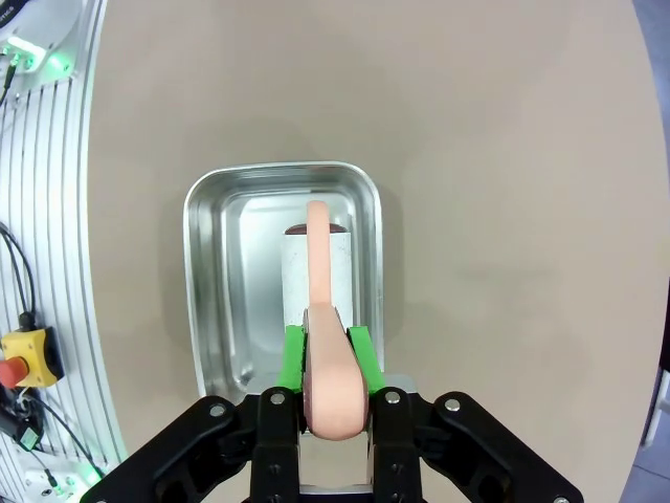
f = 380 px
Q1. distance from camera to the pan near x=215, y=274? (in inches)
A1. Approx. 11.0 inches.

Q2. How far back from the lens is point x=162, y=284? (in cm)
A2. Approx. 28.9 centimeters.

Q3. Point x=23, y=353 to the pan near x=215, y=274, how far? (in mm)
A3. Approx. 373 millimeters.

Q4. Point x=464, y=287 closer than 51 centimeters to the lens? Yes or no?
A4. Yes.

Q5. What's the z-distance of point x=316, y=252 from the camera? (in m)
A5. Approx. 0.162 meters.

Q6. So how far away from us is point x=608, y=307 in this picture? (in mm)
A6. Approx. 303 millimeters.

